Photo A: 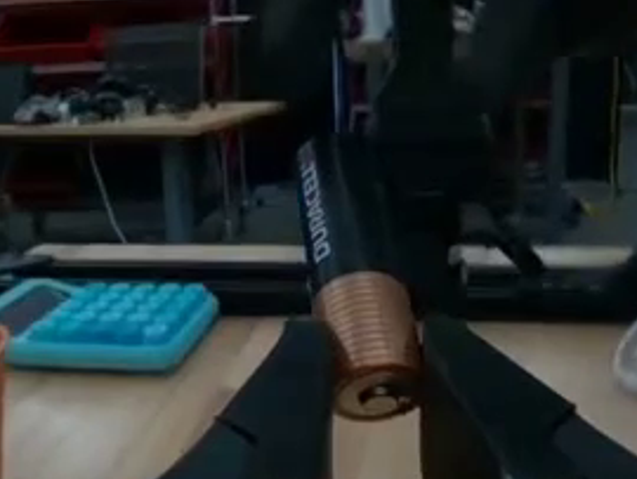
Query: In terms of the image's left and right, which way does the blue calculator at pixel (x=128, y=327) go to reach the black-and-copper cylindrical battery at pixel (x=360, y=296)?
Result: right
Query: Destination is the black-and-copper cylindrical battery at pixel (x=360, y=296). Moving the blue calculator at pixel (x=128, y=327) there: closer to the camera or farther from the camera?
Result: closer
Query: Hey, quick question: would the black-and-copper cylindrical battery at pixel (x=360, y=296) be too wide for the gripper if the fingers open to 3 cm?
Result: no
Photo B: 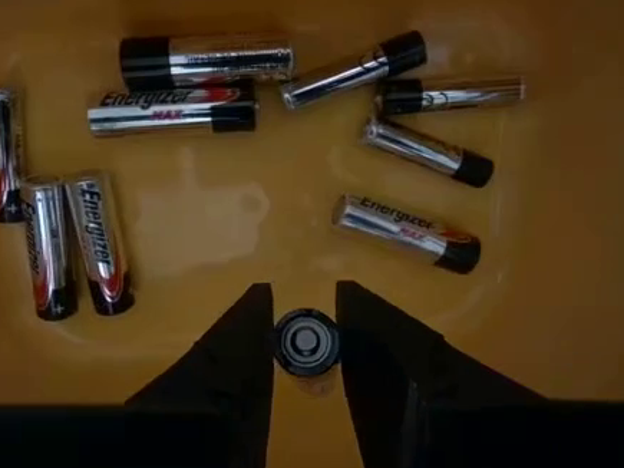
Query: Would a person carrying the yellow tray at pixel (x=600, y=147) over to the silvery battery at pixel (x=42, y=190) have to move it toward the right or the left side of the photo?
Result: left
